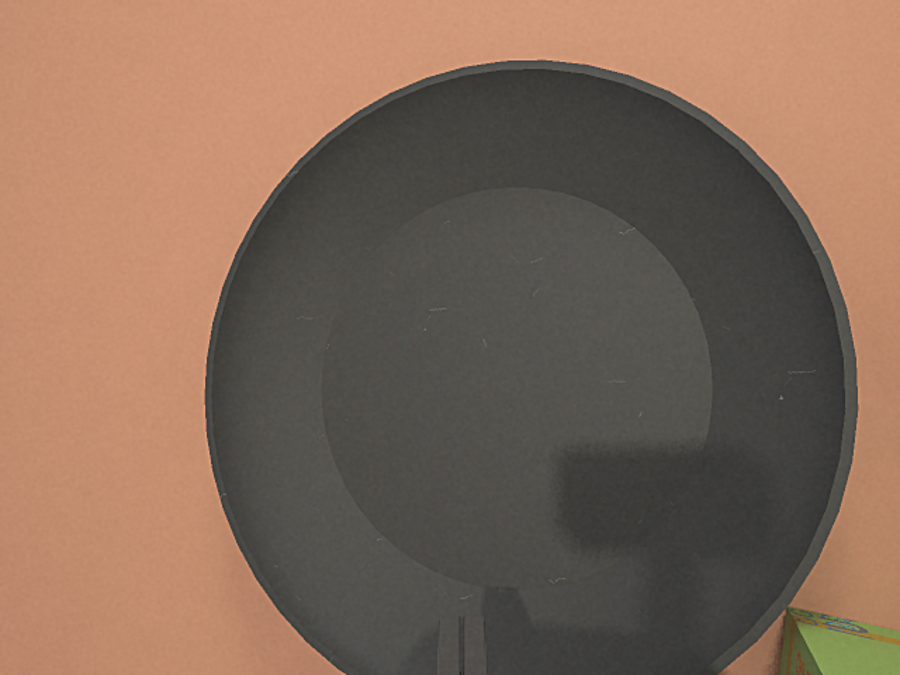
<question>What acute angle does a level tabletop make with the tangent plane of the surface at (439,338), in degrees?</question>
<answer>0°.</answer>
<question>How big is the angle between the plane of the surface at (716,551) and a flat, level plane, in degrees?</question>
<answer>31°.</answer>
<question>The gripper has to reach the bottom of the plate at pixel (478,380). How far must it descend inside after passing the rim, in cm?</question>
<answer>2.3 cm.</answer>
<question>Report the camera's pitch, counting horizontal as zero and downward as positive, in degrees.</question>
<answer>70°.</answer>
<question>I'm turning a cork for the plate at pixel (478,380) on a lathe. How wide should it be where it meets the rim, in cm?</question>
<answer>20.4 cm.</answer>
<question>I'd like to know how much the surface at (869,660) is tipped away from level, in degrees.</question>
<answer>90°.</answer>
